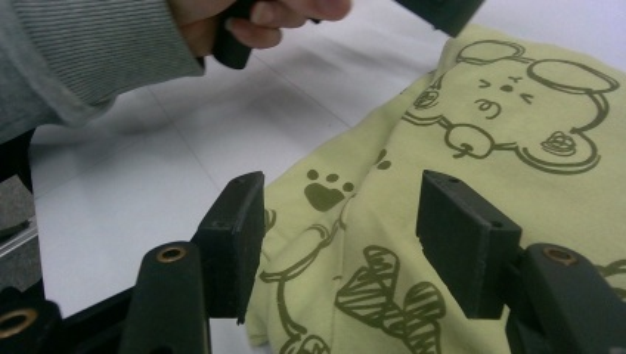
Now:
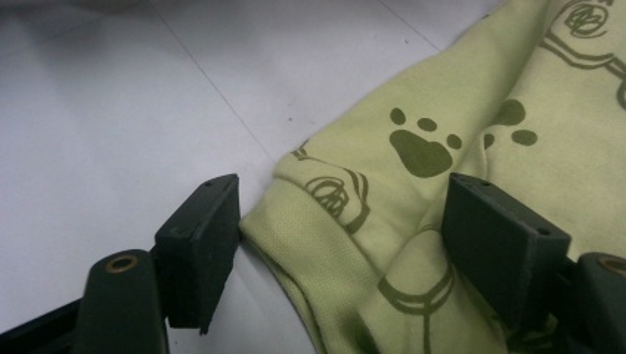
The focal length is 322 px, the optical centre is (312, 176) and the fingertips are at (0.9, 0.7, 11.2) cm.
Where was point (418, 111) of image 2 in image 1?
[327, 169]
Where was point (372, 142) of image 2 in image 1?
[292, 192]
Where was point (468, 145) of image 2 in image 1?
[357, 187]
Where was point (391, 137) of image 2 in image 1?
[306, 188]
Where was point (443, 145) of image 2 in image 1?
[340, 190]
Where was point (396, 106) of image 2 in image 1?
[312, 168]
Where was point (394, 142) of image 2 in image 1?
[307, 191]
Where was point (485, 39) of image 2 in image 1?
[377, 118]
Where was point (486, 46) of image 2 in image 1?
[378, 122]
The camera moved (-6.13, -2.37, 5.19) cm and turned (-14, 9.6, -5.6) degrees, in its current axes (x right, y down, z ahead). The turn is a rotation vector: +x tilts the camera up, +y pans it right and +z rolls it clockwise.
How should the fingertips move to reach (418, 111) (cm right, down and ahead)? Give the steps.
Same point in image 1: (327, 169)
Lens distortion: small
Corrected for the turn = (327, 169) rotated by (14, -9.6, 5.6) degrees = (277, 87)
Shift in x = 277 - 418 = -141 px
Pixels from centre = 277 - 312 = -35 px
Depth = (focal length · move right - pixels from centre · move ahead) / shift = (322 · (-6.13) - (-35) · 5.19) / (-141) = (-1973.86 - (-181.65)) / (-141) = -1792.21 / (-141) = 12.7 cm
Right of the camera = (x - centre x) · depth / focal length = (418 - 312) · 12.7 / 322 = 4.2 cm
Down from the camera = (y - centre y) · depth / focal length = (111 - 176) · 12.7 / 322 = -2.6 cm
From the fingertips = (right, down, depth) - fingertips = (4.2, -2.6, 12.7) - (0.9, 0.7, 11.2) = (3.3, -3.3, 1.5) cm
Is that point where the fingertips would close? no
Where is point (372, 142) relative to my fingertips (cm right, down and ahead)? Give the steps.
Same point in image 1: (292, 192)
Lens distortion: small
Corrected for the turn = (292, 192) rotated by (14, -9.6, 5.6) degrees = (238, 107)
Shift in x = 238 - 372 = -134 px
Pixels from centre = 238 - 312 = -74 px
Depth = (focal length · move right - pixels from centre · move ahead) / shift = (322 · (-6.13) - (-74) · 5.19) / (-134) = (-1973.86 - (-384.06)) / (-134) = -1589.8 / (-134) = 11.9 cm
Right of the camera = (x - centre x) · depth / focal length = (372 - 312) · 11.9 / 322 = 2.2 cm
Down from the camera = (y - centre y) · depth / focal length = (142 - 176) · 11.9 / 322 = -1.3 cm
From the fingertips = (right, down, depth) - fingertips = (2.2, -1.3, 11.9) - (0.9, 0.7, 11.2) = (1.3, -2.0, 0.7) cm
Is that point where the fingertips would close? maybe
